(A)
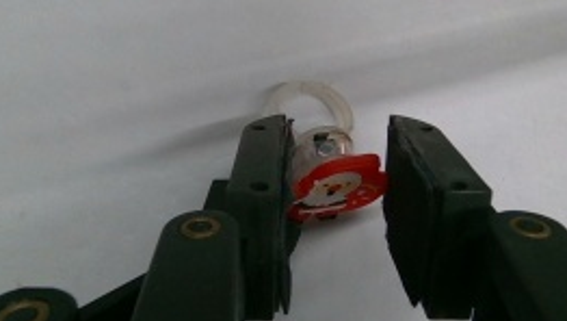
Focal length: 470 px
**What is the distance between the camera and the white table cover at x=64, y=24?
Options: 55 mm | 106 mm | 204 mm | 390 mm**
106 mm

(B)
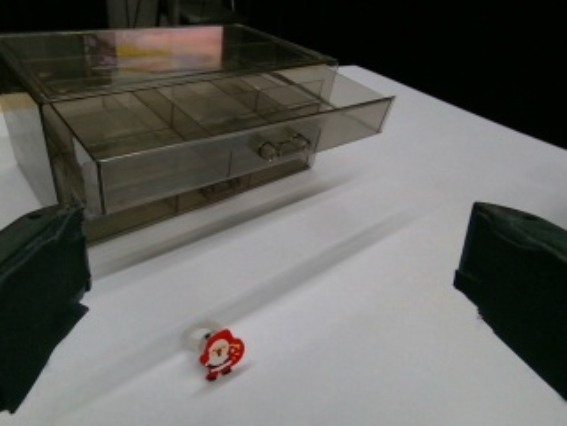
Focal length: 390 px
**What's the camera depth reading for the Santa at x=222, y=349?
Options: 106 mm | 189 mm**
189 mm

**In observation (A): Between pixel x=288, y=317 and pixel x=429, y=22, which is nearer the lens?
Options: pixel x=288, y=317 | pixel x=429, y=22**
pixel x=288, y=317

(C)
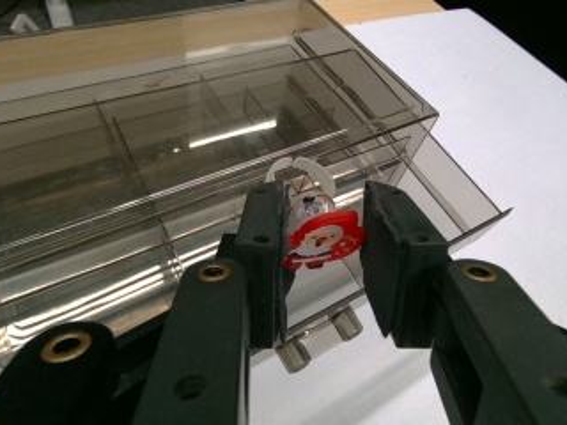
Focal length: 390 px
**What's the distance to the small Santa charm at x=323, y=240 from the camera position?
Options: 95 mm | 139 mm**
95 mm

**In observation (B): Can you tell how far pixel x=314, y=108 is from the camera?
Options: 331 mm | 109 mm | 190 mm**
331 mm

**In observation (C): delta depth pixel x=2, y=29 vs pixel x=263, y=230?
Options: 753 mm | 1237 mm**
1237 mm

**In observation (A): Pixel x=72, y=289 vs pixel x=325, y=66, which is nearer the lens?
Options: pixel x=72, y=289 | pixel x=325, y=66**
pixel x=72, y=289

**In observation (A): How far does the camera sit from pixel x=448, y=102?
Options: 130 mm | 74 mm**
130 mm

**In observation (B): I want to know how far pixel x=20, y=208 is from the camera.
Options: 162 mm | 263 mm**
263 mm

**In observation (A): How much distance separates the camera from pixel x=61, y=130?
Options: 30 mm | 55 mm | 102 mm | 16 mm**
102 mm

